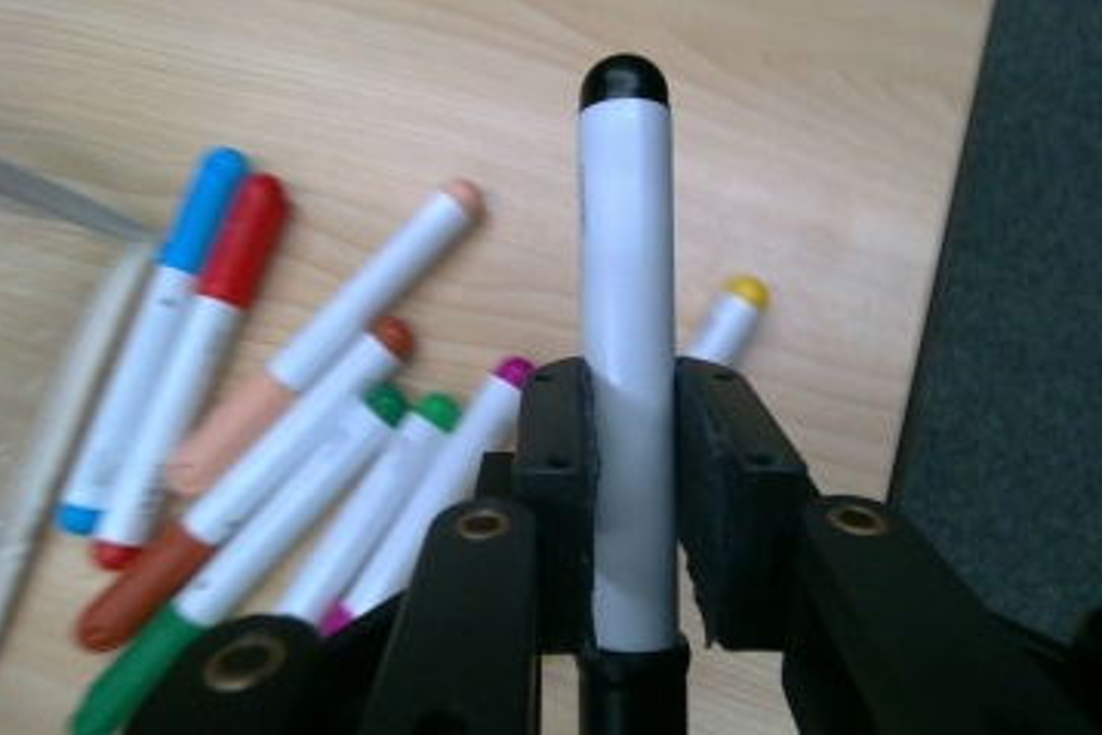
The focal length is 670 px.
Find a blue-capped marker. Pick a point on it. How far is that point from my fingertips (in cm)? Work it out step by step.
Where the fingertips would meet: at (624, 404), depth ≈ 11.2 cm
Blue-capped marker: at (226, 167), depth ≈ 22.8 cm
Ahead = object depth - fingertip depth = 22.8 - 11.2 = 11.6 cm
Right of the fingertips ≈ -12.7 cm
Down from the fingertips ≈ -7.4 cm
Distance = sqrt(ahead^2 + right^2 + down^2) = sqrt(11.6^2 + (-12.7)^2 + (-7.4)^2) = 18.7 cm
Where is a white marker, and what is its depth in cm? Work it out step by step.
Location: (370, 512)
Edge pixels: (349, 495), (389, 523)
Size in pixels = sqrt((389 - 349)^2 + (523 - 495)^2) = 49 px
Actual size ≈ 1.5 cm
Depth = focal length * actual size / size in pixels = 670 * 1.5 / 49 = 20.5 cm
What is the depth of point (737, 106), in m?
0.235
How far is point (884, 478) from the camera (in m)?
0.204
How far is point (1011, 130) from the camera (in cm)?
89.5
